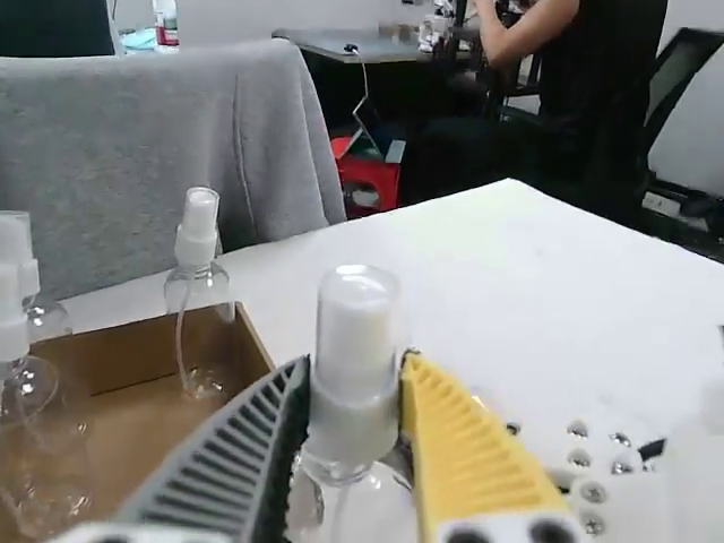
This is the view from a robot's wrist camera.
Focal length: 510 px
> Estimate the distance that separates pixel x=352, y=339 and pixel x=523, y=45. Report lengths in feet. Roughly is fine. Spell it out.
five feet
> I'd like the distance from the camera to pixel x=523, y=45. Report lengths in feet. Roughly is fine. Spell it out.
five feet
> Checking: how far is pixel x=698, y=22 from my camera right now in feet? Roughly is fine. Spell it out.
eight feet
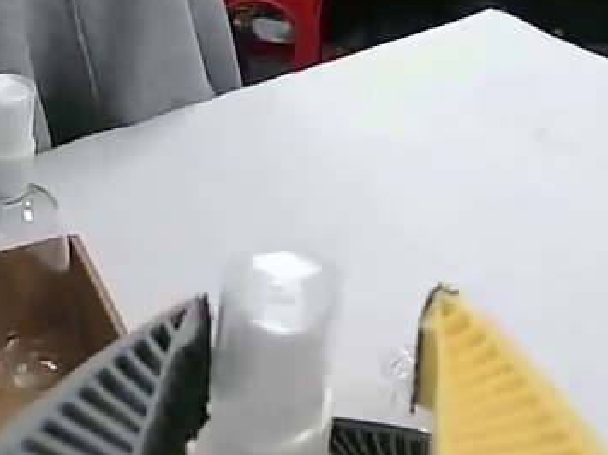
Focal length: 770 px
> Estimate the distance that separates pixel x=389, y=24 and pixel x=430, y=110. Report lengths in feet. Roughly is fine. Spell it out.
five feet
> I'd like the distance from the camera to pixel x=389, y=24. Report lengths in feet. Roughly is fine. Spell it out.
seven feet
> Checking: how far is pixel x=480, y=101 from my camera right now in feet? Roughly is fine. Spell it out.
two feet
